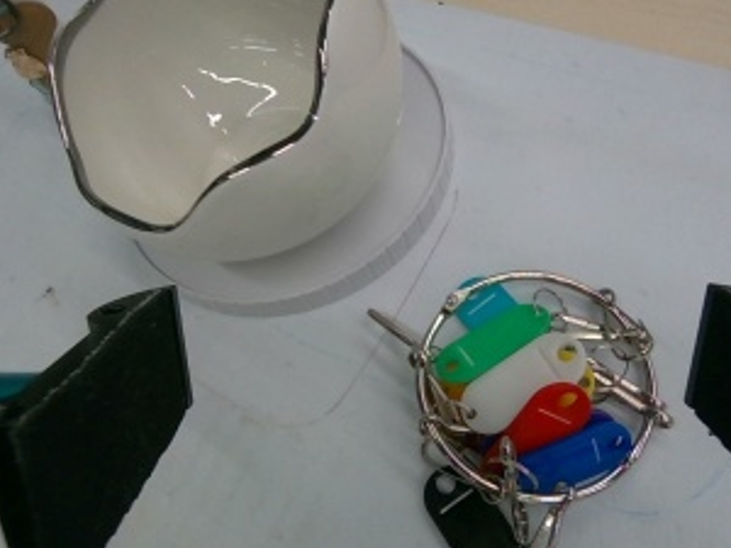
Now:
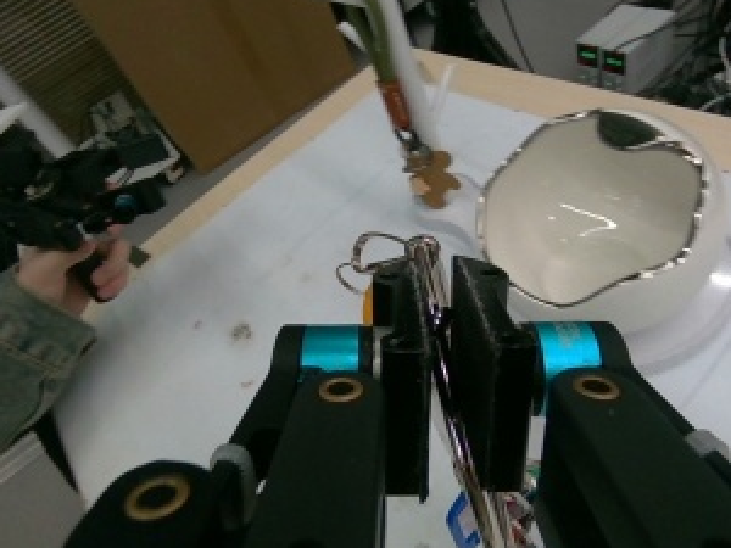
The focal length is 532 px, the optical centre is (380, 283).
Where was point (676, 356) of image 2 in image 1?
[372, 266]
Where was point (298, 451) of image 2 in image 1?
on the gripper
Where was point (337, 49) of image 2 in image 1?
out of view
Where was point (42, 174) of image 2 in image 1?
out of view
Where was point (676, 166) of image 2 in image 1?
out of view
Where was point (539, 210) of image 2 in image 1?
[177, 80]
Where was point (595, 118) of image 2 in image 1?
out of view
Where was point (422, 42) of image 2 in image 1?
out of view
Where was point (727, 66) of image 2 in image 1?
out of view
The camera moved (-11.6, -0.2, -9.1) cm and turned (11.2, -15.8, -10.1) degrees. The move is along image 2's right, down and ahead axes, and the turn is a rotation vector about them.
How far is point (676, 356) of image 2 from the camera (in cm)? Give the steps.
In image 1: (372, 266)
Lens distortion: small
Without the rotation = (372, 266) rotated by (-11.2, 15.8, 10.1) degrees = (516, 384)
Parallax in x = 516 - 676 = -160 px
Pixels from centre = 516 - 380 = 136 px
Depth = (focal length * move right - pixels from centre * move ahead) / parallax = (532 * (-11.6) - 136 * (-9.1)) / (-160) = (-6171.2 - (-1237.6)) / (-160) = -4933.6 / (-160) = 30.8 cm
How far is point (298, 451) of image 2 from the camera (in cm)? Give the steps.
In image 1: it moves with the camera, so can't triangulate
Depth by eye ≈ 5.9 cm
